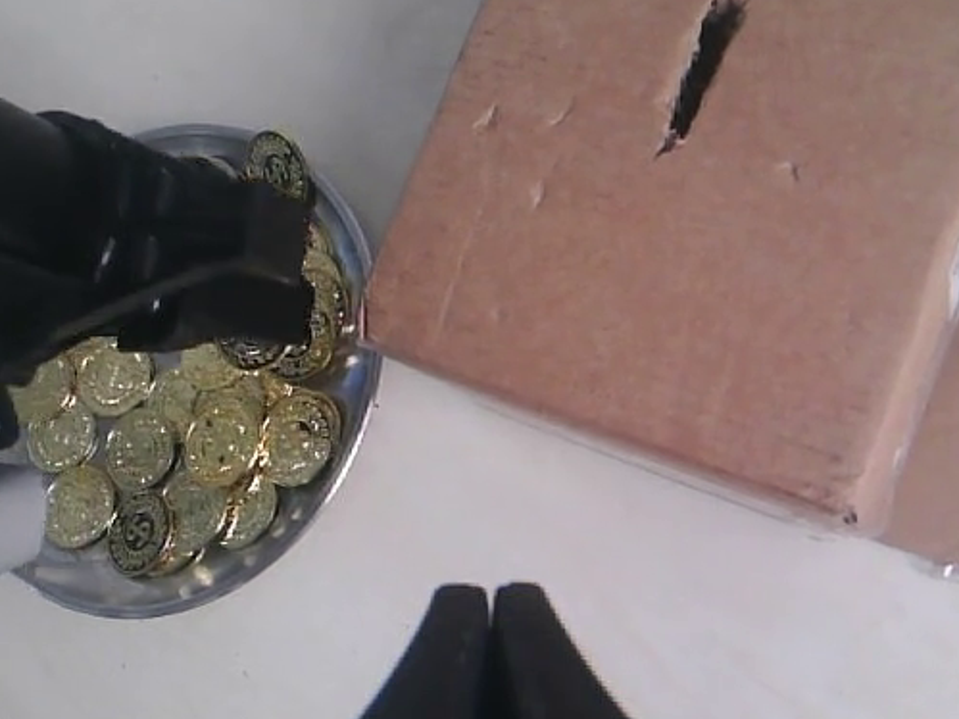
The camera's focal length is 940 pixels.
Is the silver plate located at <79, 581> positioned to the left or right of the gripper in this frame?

left

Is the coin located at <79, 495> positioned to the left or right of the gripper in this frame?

left

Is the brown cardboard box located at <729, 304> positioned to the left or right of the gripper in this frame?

right

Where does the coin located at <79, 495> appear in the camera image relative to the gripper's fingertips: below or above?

above

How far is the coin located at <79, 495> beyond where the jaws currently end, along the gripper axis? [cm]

26.0 cm

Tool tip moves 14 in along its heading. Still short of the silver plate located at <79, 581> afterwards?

no

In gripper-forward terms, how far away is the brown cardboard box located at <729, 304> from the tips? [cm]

11.6 cm

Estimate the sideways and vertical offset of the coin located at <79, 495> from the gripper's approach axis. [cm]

left 16.8 cm; down 10.7 cm

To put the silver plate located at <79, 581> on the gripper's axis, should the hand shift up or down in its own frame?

down

